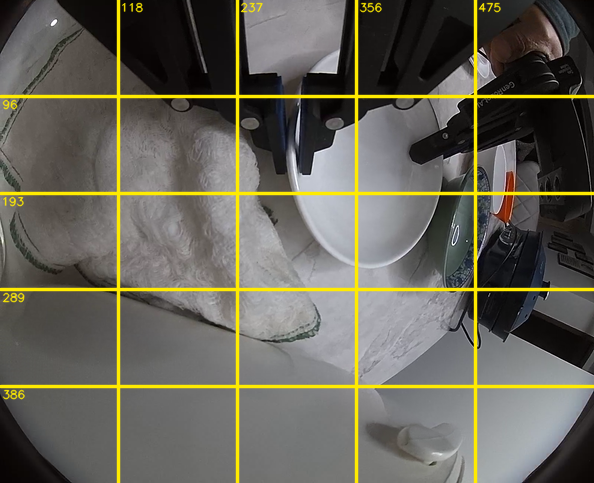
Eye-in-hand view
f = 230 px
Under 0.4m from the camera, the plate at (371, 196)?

yes

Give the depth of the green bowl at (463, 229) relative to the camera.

0.248m

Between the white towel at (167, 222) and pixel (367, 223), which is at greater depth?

pixel (367, 223)

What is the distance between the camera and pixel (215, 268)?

0.090m

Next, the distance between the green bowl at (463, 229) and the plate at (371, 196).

0.191m

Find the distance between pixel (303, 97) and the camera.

0.073m

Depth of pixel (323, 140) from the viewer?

0.092m

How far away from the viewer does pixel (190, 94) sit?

0.062m

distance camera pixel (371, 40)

0.041m

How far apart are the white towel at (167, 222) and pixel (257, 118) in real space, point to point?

0.058m

